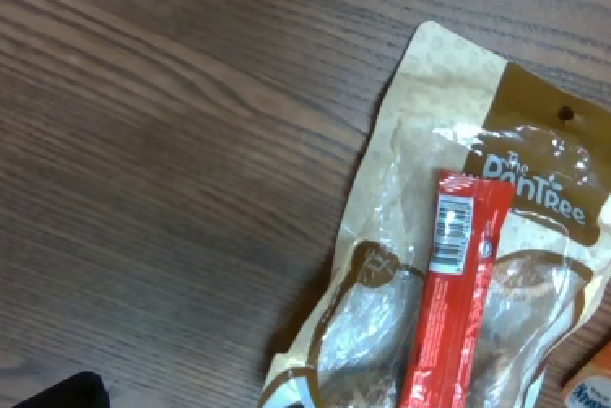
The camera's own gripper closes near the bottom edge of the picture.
- gripper approach offset of the beige-and-brown Pantree snack bag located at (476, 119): 15 cm
- required lateral move for the beige-and-brown Pantree snack bag: right
- tool tip to the red stick pack along axis: 13 cm
- the red stick pack left-right relation to gripper: right
